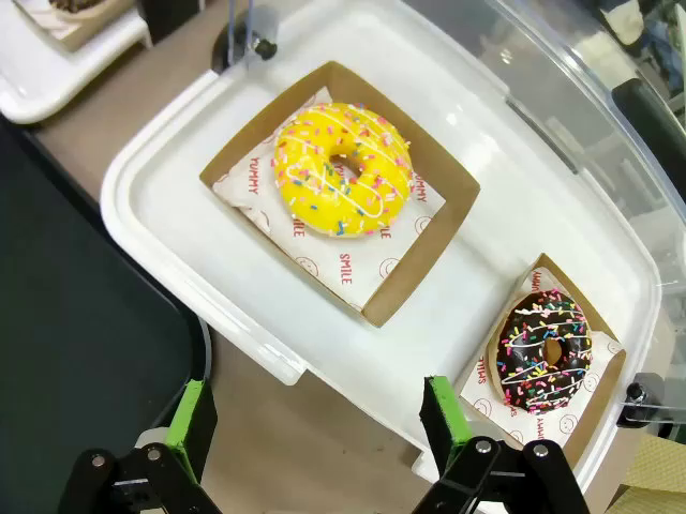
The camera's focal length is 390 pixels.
1. Please check if the sprinkled donut located at [339, 206]'s width goes beyond 40 millimeters.
A: Yes
B: No
A
